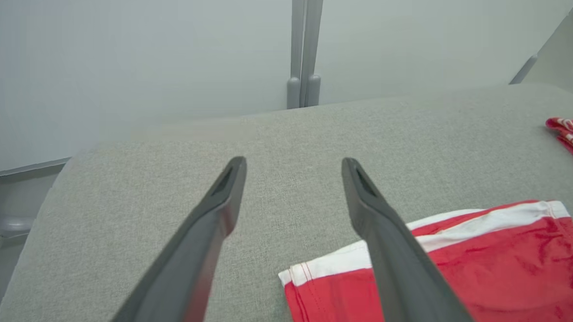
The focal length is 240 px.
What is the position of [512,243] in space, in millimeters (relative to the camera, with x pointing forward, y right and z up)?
(246, 241, -89)

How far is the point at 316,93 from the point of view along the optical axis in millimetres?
775

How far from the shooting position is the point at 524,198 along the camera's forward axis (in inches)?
12.53

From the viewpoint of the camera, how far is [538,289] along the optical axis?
0.221 m

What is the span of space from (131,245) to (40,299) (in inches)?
4.24

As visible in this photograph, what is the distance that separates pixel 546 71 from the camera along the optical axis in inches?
37.90

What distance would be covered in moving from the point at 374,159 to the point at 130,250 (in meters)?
0.340

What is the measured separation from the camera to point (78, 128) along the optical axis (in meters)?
0.678

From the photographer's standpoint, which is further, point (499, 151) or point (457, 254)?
point (499, 151)

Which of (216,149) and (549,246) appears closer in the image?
(549,246)

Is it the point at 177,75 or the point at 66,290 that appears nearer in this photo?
the point at 66,290

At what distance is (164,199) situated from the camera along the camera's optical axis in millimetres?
316

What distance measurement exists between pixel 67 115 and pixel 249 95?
50.9 centimetres

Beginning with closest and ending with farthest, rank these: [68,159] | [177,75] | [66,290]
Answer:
[66,290] < [177,75] < [68,159]

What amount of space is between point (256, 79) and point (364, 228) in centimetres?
68.3

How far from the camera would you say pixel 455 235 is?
0.826 feet

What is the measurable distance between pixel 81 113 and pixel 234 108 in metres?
0.422

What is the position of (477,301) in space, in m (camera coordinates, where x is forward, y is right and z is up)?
(0.217, 0.179, -0.132)

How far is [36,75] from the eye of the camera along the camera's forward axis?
0.539m

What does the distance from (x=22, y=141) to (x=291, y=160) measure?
2.741 feet

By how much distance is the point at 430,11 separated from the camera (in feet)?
2.129

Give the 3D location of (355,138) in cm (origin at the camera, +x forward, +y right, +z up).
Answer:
(38.6, 11.4, 3.8)

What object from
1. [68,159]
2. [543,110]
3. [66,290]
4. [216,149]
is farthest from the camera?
[68,159]
